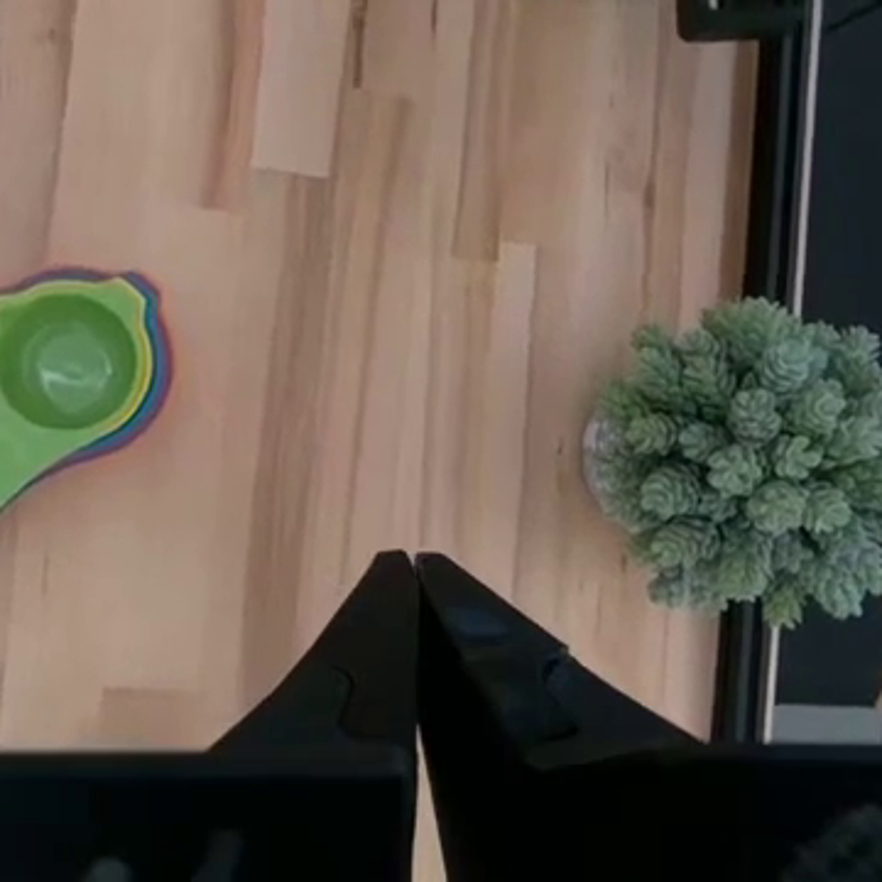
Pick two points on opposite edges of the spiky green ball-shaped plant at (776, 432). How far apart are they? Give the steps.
True size ≈ 12.8 cm
Endpoints: (743, 598), (798, 322)
Size in the image = √((798 - 743)² + (598 - 322)²) = 281 px
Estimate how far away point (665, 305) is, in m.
0.462
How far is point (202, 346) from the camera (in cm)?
40.2
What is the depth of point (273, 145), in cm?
41.2
